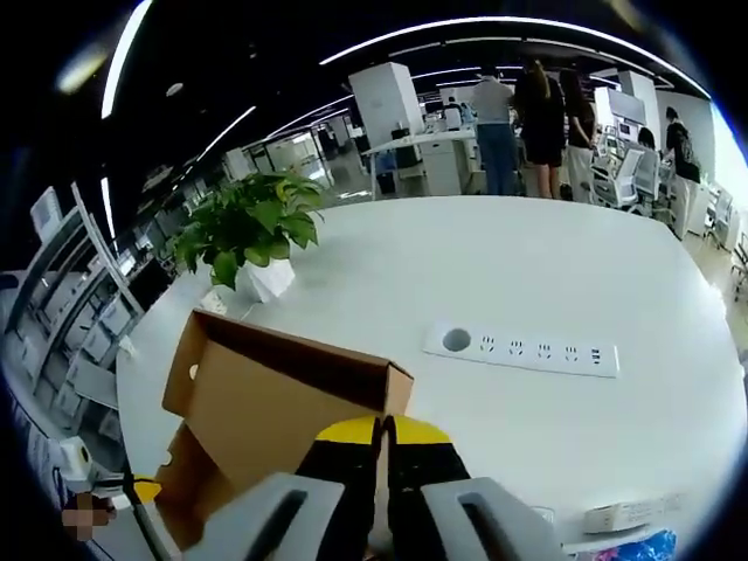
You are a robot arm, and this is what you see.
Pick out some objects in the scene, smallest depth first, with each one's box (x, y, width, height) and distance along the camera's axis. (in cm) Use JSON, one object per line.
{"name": "brown cardboard box", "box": [155, 310, 258, 239], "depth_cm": 18.9}
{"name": "white power strip", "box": [423, 321, 196, 57], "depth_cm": 32.7}
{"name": "green potted plant", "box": [175, 173, 146, 117], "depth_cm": 42.4}
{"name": "white desk", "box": [363, 127, 113, 68], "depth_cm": 242.6}

